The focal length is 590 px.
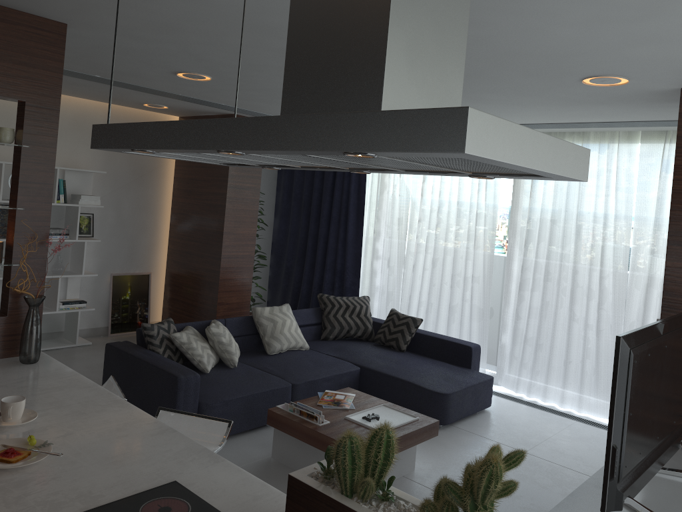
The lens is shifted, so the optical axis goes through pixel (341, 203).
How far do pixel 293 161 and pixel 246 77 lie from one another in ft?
10.1

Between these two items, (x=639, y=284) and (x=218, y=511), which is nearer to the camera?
(x=218, y=511)

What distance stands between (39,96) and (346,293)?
15.5 ft

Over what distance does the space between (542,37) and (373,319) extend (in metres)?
4.12

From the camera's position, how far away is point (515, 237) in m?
5.81

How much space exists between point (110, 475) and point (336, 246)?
5490 mm

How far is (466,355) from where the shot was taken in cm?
544

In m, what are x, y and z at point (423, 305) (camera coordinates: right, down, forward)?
(0.92, 1.13, 6.58)

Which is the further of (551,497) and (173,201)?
(173,201)

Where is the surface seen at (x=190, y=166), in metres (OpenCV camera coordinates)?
(-1.72, -0.42, 6.73)

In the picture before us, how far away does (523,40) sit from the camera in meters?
2.76

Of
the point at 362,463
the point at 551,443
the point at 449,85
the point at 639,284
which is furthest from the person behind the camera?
the point at 639,284

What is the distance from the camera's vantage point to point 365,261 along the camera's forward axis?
7.12 metres

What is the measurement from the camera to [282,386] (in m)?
4.45

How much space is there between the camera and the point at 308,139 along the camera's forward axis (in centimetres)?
94

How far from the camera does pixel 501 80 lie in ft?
11.9

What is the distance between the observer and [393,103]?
3.26ft

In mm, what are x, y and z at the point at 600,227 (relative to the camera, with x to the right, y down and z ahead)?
(2343, 219, 5314)

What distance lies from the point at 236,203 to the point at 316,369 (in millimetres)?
2215

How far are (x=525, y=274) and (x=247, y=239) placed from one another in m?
2.95

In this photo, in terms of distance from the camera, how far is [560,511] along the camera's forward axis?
2481mm

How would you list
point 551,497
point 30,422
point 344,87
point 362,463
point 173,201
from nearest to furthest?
1. point 344,87
2. point 362,463
3. point 30,422
4. point 551,497
5. point 173,201

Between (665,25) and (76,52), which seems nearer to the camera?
(665,25)
